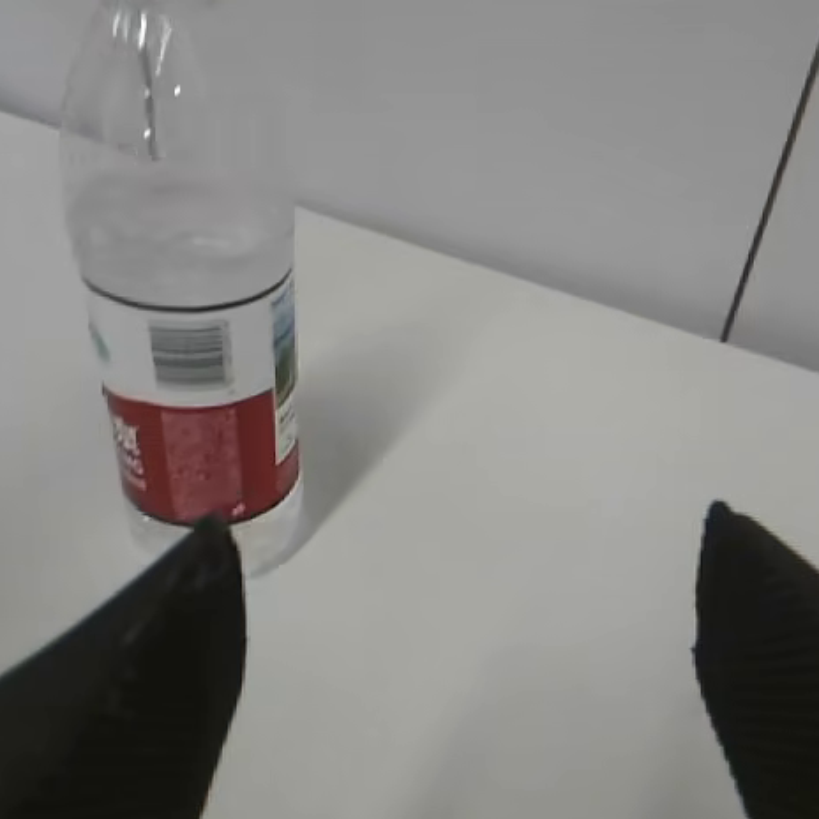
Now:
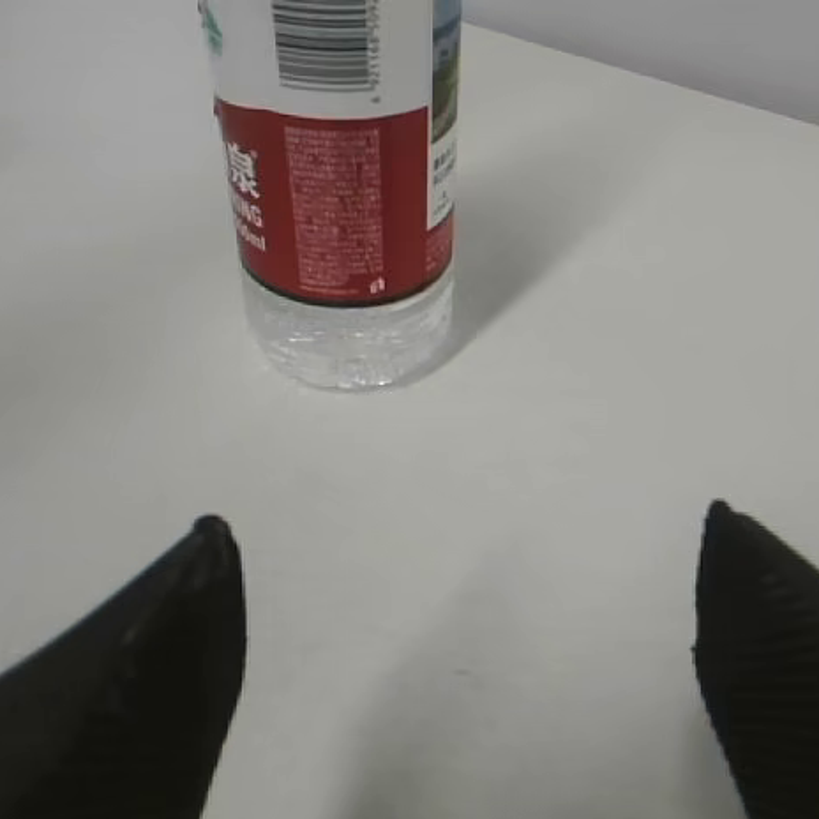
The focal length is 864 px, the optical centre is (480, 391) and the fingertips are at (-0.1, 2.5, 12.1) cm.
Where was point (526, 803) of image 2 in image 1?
out of view
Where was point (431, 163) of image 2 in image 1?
[277, 420]
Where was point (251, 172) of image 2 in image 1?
[133, 437]
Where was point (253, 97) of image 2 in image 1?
[135, 394]
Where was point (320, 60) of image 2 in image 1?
[188, 373]
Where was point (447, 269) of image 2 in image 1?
[296, 480]
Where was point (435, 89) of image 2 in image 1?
[277, 374]
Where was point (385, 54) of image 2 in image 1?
[237, 363]
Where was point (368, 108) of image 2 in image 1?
[225, 397]
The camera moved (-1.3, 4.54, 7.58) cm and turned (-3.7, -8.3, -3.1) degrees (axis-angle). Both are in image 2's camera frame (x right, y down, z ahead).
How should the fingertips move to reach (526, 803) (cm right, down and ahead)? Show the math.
In image 1: out of view, so can't triangulate
Estimated depth ≈ 16.9 cm
Right of the camera = (x − centre x) × depth / focal length = (526 − 480) × 16.9 / 864 = 0.9 cm
Down from the camera = (y − centre y) × depth / focal length = (803 − 391) × 16.9 / 864 = 8.1 cm
From the fingertips = (right, down, depth) − fingertips = (0.9, 8.1, 16.9) − (-0.1, 2.5, 12.1) = (1.0, 5.6, 4.8) cm
Between the fingers? no
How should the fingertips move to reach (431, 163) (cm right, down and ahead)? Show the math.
In image 1: (277, 420)
Lens distortion: small
Corrected for the turn = (277, 420) rotated by (3.7, 8.3, 3.1) degrees = (406, 357)
Parallax in y = 357 − 163 = 194 px
Pixels from centre = 357 − 391 = -34 px
Depth = (focal length × move down − pixels from centre × move ahead) / parallax = (864 × 4.54 − (-34) × 7.58) / 194 = (3922.56 − (-257.72)) / 194 = 4180.28 / 194 = 21.5 cm
Right of the camera = (x − centre x) × depth / focal length = (431 − 480) × 21.5 / 864 = -1.2 cm
Down from the camera = (y − centre y) × depth / focal length = (163 − 391) × 21.5 / 864 = -5.7 cm
From the fingertips = (right, down, depth) − fingertips = (-1.2, -5.7, 21.5) − (-0.1, 2.5, 12.1) = (-1.1, -8.2, 9.4) cm
Between the fingers? no
